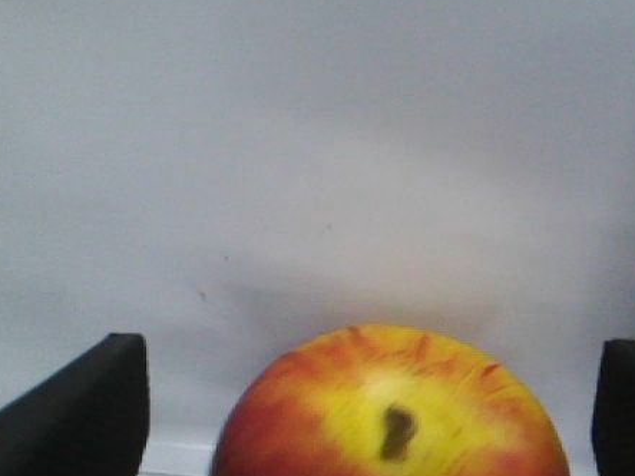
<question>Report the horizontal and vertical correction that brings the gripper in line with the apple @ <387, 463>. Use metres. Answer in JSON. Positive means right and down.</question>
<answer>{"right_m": 0.001, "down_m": 0.014}</answer>
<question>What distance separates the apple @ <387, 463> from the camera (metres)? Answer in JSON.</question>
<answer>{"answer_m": 0.124}</answer>
